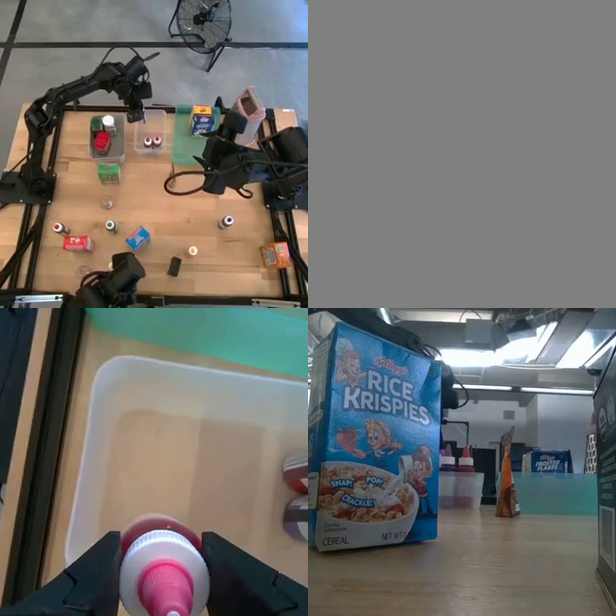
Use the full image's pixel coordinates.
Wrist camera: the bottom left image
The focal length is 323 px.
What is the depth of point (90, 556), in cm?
8.4
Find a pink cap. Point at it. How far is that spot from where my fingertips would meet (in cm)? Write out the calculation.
Where the fingertips would meet: at (159, 546), depth ≈ 11.0 cm
Pink cap: at (167, 590), depth ≈ 8.0 cm
Ahead = object depth - fingertip depth = 8.0 - 11.0 = -3.0 cm
Right of the fingertips ≈ -0.1 cm
Down from the fingertips ≈ 0.6 cm
Distance = √(ahead² + right² + down²) = √((-3.0)² + (-0.1)² + 0.6²) = 3.1 cm
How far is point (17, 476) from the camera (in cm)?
22.4
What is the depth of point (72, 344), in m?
0.233
